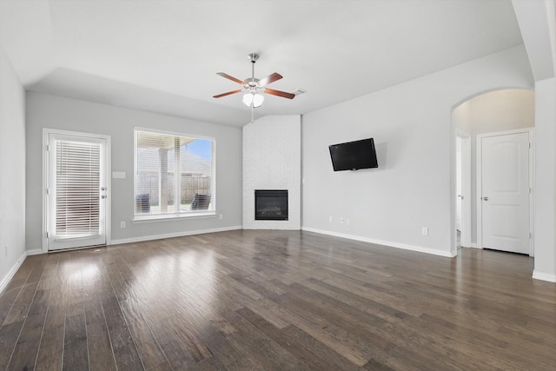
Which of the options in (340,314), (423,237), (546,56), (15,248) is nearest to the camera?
(340,314)

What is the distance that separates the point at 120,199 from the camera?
525cm

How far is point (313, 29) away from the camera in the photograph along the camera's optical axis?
3.07 meters

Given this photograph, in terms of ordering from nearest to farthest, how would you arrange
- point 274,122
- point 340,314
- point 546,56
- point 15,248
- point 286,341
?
point 286,341
point 340,314
point 546,56
point 15,248
point 274,122

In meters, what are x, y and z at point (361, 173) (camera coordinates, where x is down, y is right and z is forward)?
(-0.25, 1.72, 5.42)

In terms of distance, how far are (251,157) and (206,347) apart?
5499mm

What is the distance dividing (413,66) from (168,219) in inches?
217

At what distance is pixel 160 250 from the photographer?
4699mm

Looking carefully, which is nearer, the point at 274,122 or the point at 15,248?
the point at 15,248

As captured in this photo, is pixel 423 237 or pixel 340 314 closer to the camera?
pixel 340 314

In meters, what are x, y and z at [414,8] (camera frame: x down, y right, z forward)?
(-1.83, 1.41, 2.71)

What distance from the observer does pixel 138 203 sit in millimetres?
5559

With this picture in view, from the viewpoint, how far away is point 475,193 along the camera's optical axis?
16.3ft

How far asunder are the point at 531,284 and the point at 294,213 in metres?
4.49

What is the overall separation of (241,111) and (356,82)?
109 inches

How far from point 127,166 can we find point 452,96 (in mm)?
6009

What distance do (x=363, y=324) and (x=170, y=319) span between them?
1.63m

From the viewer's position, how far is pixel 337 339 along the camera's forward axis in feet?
6.44

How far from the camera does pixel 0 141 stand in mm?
2938

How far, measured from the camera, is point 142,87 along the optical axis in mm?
4707

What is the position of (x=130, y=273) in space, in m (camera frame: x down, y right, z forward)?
(1.15, -1.93, 3.46)

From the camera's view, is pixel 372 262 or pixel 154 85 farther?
pixel 154 85

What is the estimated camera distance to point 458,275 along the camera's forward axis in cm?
335
